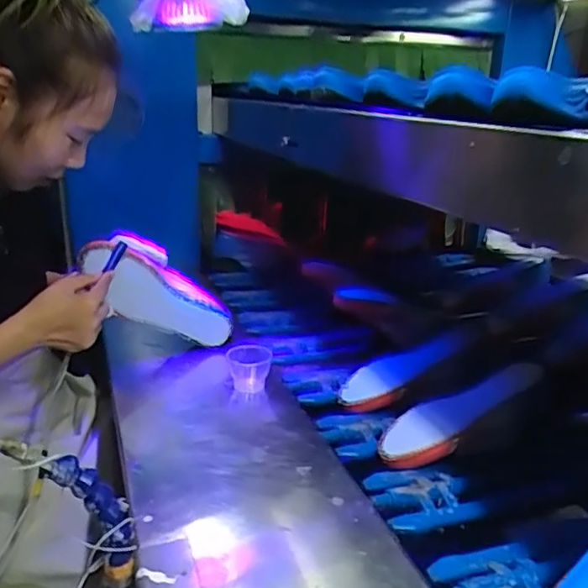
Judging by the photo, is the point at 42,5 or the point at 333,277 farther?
the point at 333,277

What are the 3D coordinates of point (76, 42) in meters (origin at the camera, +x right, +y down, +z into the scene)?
(-0.242, -0.279, 0.642)

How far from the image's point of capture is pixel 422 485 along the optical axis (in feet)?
2.264

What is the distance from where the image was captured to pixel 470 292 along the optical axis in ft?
4.396

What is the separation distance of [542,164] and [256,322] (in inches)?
30.17

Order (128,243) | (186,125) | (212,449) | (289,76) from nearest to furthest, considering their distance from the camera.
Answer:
1. (212,449)
2. (128,243)
3. (289,76)
4. (186,125)

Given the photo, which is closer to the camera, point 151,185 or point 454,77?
point 454,77

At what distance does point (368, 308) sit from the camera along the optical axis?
99.0 cm

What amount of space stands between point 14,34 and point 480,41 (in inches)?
44.71

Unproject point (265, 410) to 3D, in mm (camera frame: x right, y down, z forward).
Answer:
(-40, 160, 795)

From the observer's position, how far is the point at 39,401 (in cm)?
80.1

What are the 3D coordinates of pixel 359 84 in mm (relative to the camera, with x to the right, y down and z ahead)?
(84, -268, 742)

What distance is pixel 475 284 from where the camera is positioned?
4.458ft

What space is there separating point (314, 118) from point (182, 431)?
45.5 centimetres

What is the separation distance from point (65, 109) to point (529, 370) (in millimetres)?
677

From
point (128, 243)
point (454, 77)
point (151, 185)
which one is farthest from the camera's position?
point (151, 185)

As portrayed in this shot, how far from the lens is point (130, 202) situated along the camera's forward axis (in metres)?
1.466

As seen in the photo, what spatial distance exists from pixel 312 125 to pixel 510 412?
0.466 m

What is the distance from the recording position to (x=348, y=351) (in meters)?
1.045

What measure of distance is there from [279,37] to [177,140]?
307mm

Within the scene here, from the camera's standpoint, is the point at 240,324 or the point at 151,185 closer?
the point at 240,324

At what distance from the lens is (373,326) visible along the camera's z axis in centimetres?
103.5

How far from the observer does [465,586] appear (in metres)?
0.550
